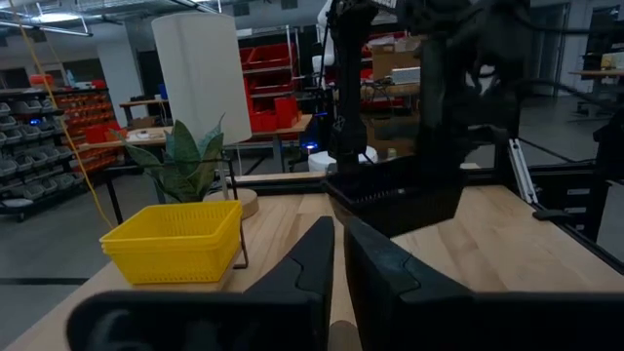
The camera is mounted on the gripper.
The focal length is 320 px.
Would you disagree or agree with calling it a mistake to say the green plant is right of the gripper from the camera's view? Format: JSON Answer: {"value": "agree"}
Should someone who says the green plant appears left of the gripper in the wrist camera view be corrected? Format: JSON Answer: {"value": "no"}
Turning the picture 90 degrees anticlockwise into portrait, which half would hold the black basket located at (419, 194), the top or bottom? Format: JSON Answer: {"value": "top"}
